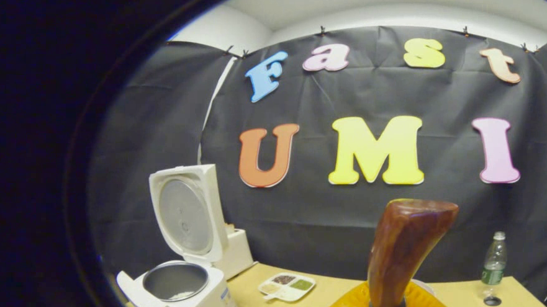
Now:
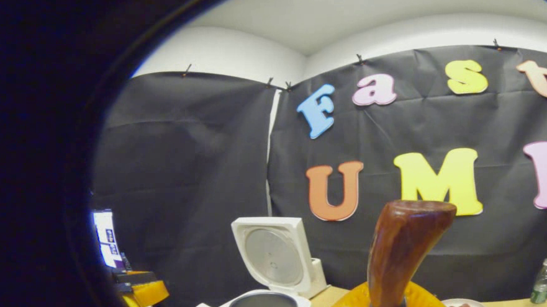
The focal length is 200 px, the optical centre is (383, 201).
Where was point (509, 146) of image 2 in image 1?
[457, 118]
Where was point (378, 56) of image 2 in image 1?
[341, 29]
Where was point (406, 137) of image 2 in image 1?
[349, 102]
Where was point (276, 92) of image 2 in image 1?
[231, 59]
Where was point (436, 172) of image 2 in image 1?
[376, 137]
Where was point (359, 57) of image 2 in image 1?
[322, 29]
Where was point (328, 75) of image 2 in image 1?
[286, 44]
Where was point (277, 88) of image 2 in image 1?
[233, 56]
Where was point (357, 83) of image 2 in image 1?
[312, 51]
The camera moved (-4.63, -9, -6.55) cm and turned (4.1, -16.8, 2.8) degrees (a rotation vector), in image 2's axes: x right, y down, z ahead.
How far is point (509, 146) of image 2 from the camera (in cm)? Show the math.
Same point in image 1: (457, 118)
Lens distortion: too large to triangulate
Estimated depth ≈ 67.1 cm
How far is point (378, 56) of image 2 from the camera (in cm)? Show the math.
Same point in image 1: (341, 29)
Lens distortion: too large to triangulate
Estimated depth ≈ 84.1 cm
